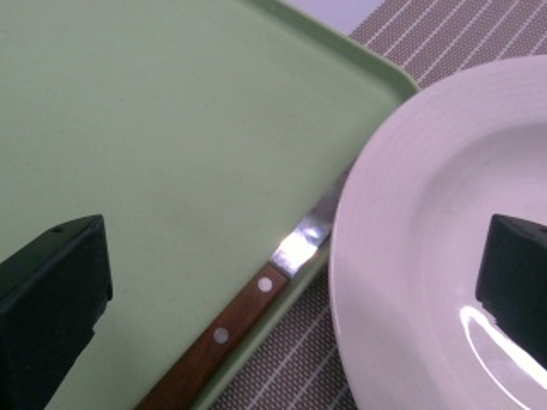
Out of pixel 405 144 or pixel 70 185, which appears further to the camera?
pixel 70 185

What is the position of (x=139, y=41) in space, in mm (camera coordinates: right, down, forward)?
(-81, -98, 219)

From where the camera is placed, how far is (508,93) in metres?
0.172

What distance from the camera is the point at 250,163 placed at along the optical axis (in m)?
0.192

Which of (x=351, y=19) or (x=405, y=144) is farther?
(x=351, y=19)

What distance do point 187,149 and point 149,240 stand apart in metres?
0.052

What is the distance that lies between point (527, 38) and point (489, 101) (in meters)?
0.095

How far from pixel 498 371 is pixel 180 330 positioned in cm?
13.2

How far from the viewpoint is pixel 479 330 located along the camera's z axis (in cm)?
15.7

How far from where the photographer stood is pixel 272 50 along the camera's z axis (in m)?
0.219

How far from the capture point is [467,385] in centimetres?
15.0

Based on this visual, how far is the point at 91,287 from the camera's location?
79mm

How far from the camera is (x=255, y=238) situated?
7.02 inches

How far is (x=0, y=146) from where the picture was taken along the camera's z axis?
0.627ft

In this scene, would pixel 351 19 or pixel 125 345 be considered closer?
pixel 125 345

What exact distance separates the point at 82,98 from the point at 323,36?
142 millimetres

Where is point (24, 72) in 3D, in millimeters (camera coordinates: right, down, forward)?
(-145, -78, 209)

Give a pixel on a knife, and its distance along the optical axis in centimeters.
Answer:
(233, 328), 15.0 centimeters
